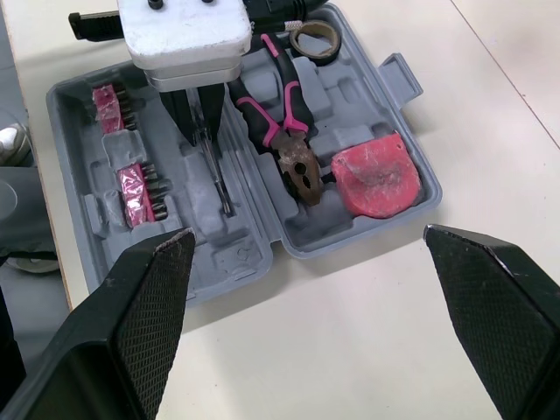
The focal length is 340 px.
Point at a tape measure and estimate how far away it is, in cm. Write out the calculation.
Pixel: (377, 175)
Edges: (340, 193), (415, 165)
Size in the image = sqrt((415 - 340)**2 + (193 - 165)**2) = 80 px
Real size ~ 5.8 cm
Distance from the camera = focal length * real size / size in the image = 340 * 5.8 / 80 = 24.6 cm
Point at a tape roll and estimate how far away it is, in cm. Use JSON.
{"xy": [317, 39], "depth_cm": 29.3}
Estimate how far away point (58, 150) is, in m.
0.254
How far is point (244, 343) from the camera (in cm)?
22.4
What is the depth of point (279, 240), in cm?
24.1
